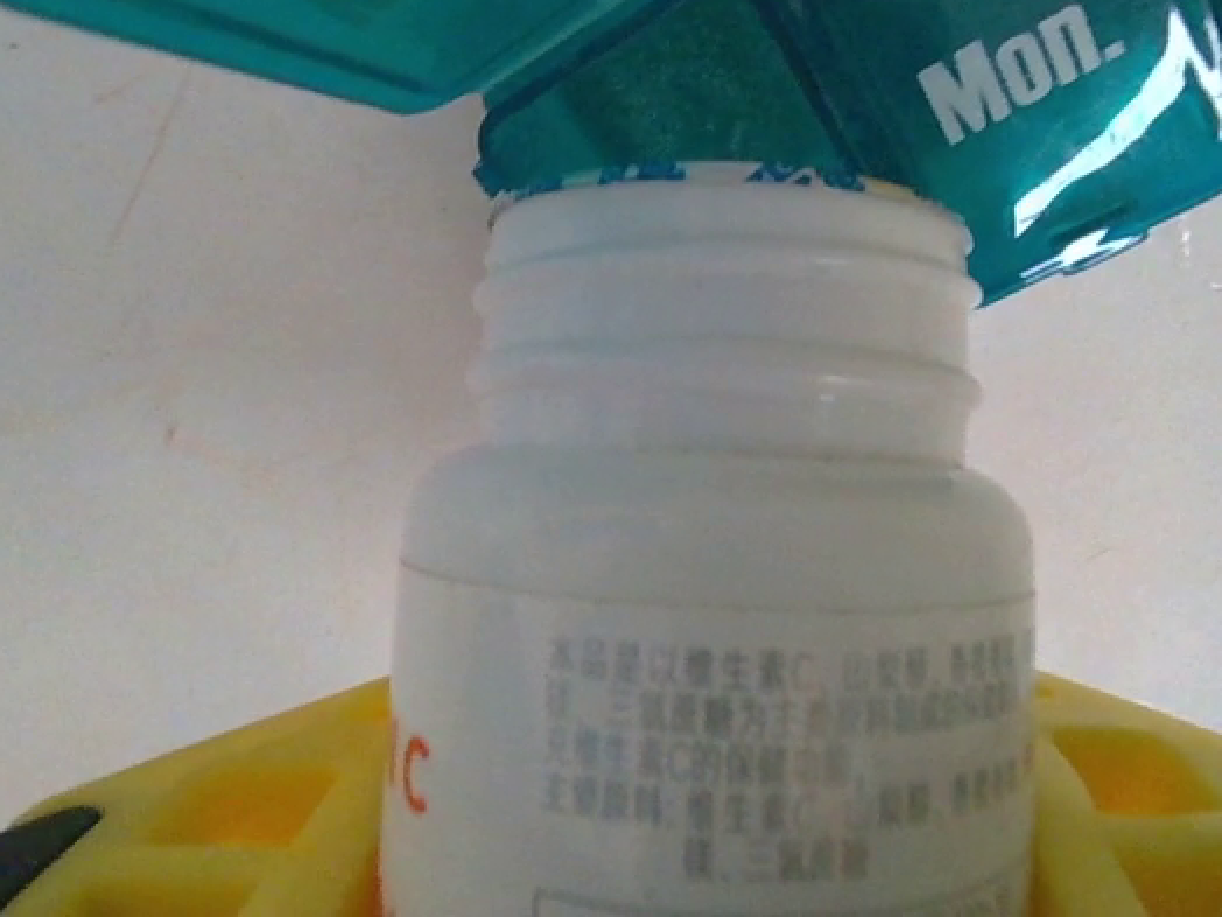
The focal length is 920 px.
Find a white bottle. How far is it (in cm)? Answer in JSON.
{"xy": [714, 666], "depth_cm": 5.4}
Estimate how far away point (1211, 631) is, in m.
0.145
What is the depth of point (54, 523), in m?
0.134
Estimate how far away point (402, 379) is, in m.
0.119
